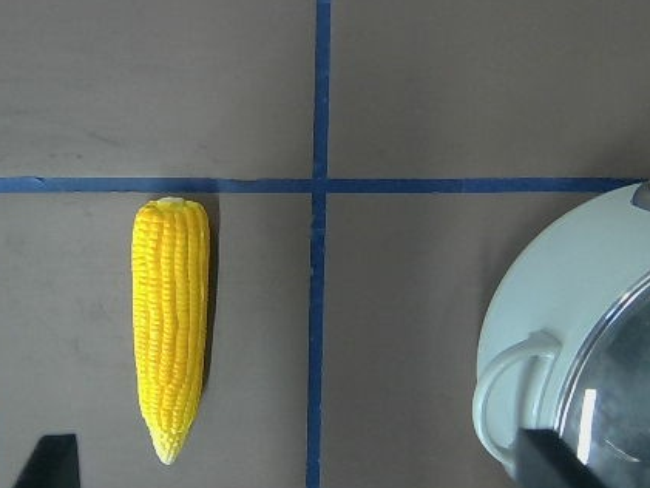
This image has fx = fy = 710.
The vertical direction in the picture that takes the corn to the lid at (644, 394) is down.
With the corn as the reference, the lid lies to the right in the picture.
